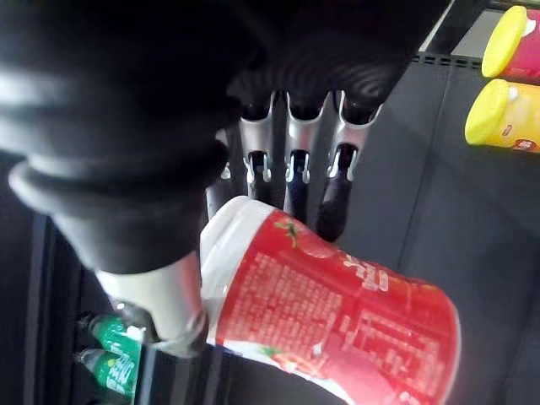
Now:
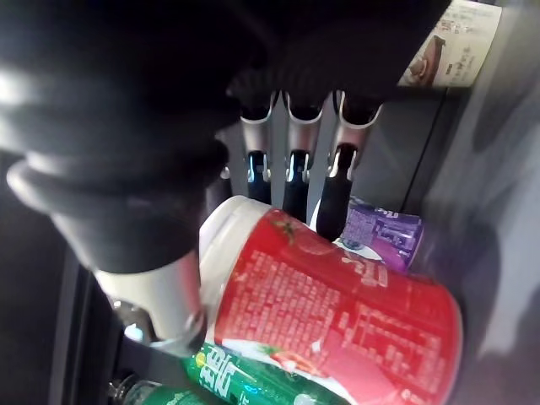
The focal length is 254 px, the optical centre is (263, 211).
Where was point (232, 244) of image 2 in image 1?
moved
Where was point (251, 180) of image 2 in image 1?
on the gripper
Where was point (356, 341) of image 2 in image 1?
moved
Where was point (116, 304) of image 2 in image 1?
on the gripper
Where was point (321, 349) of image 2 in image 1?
moved
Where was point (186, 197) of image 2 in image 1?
on the gripper
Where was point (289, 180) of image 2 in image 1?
on the gripper
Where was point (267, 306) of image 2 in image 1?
moved
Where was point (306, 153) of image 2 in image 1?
on the gripper
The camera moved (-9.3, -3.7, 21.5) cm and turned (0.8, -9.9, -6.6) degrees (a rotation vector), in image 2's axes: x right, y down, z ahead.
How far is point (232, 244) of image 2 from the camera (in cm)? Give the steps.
Match in image 1: it moved, so can't triangulate
Estimated depth ≈ 9.8 cm
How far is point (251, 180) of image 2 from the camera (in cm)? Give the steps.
Match in image 1: it moves with the camera, so can't triangulate
Estimated depth ≈ 15.2 cm
